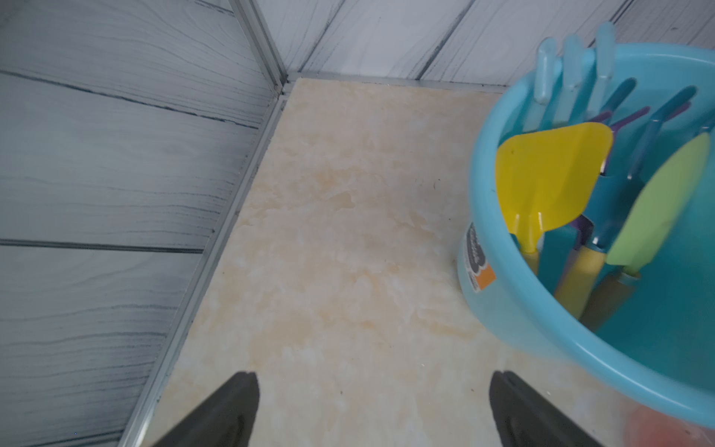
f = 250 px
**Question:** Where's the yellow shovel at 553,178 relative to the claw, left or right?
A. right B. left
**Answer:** A

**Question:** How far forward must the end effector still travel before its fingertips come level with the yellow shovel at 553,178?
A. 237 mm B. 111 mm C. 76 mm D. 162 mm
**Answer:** B

